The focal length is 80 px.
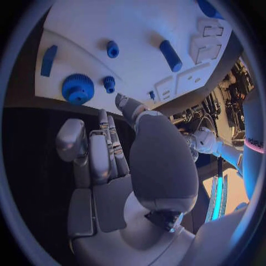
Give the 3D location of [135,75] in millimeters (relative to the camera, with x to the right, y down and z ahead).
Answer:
(10, -91, 131)

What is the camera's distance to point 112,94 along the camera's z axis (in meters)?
0.168

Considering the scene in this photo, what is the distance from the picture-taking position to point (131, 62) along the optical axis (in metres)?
0.098

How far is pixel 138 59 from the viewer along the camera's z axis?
9.4 centimetres

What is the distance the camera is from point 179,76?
151 mm

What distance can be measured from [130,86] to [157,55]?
83 mm

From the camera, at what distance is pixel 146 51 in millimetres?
81

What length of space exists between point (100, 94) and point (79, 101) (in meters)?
0.052

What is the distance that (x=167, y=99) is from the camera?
269 millimetres

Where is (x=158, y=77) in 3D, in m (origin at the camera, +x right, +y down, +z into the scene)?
(0.064, -0.103, 0.151)

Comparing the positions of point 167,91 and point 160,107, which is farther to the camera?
point 160,107

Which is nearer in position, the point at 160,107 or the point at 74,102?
the point at 74,102

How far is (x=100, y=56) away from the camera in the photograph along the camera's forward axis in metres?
0.072

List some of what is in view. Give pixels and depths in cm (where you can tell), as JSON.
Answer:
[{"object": "blue cylinder", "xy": [170, 55], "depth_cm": 6.7}, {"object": "blue gear", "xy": [77, 89], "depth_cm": 9.6}, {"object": "small blue stud", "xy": [109, 83], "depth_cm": 11.8}, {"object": "board", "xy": [110, 22]}]

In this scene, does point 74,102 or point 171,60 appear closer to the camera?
point 171,60

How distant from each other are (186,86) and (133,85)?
19.9 centimetres

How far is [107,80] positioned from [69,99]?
72 millimetres

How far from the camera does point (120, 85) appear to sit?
14.7 centimetres
